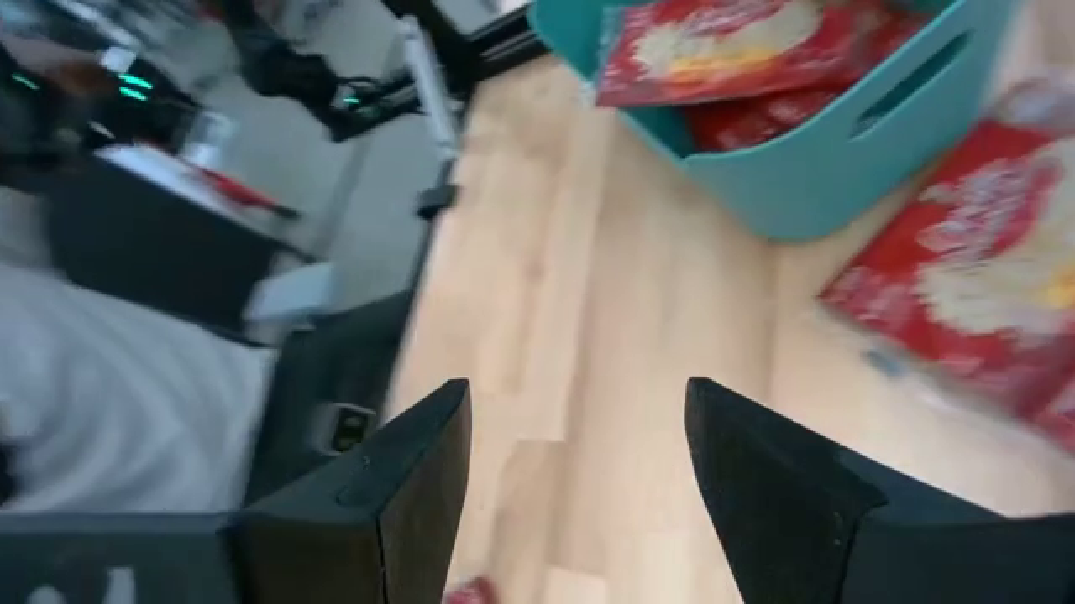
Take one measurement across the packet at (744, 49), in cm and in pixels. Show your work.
Physical size ≈ 16.0 cm
Opposite edges: (607, 55), (862, 44)
Apparent size = √((862 − 607)² + (55 − 44)²) = 255 px
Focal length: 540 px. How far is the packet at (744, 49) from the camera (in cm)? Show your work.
Depth = focal length × physical size ÷ apparent size = 540 × 16.0 ÷ 255 = 33.9 cm
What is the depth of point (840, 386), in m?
0.291
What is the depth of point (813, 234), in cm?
31.9
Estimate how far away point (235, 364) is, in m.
0.899
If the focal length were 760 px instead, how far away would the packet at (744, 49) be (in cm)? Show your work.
Depth = focal length × physical size ÷ apparent size = 760 × 16.0 ÷ 255 = 47.7 cm
